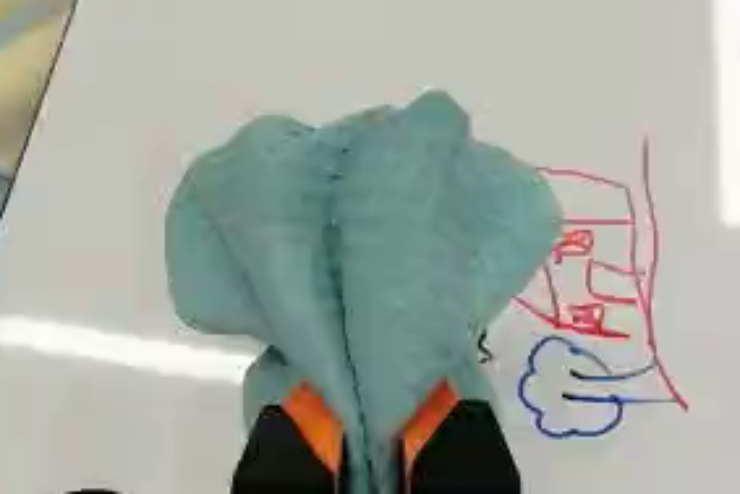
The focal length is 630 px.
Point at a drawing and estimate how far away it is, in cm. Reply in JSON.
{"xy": [594, 367], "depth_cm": 32.2}
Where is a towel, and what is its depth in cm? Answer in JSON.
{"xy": [356, 244], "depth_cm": 17.7}
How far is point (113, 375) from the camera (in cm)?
32.0
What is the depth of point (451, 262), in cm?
18.2
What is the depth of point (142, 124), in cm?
37.5
